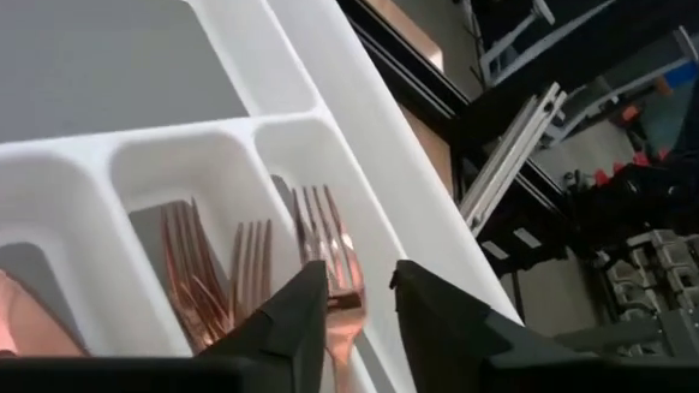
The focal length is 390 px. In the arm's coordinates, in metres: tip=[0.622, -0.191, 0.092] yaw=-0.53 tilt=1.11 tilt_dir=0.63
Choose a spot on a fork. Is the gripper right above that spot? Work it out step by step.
Fork: at (211, 311)
Spot straight below the gripper: (228, 345)
Offset right in the picture ≈ -0.016 m
Offset up in the picture ≈ 0.006 m
Picture right, in the arm's axes = (cos(yaw), sin(yaw)) = (cos(-0.53), sin(-0.53)) = (0.863, -0.506)
Picture up, in the arm's axes = (-sin(yaw), cos(yaw)) = (0.506, 0.863)
Move = offset right · picture right + offset up · picture up = -0.016 · (0.863, -0.506) + 0.006 · (0.506, 0.863) = (-0.011, 0.013) m
Target = tip + move = (0.622, -0.191) + (-0.011, 0.013) = (0.611, -0.178) m
Distance to move = √((-0.011)² + 0.013²) = 0.017 m
Lined up (within 0.02 m)? 0.017 < 0.02, so yes
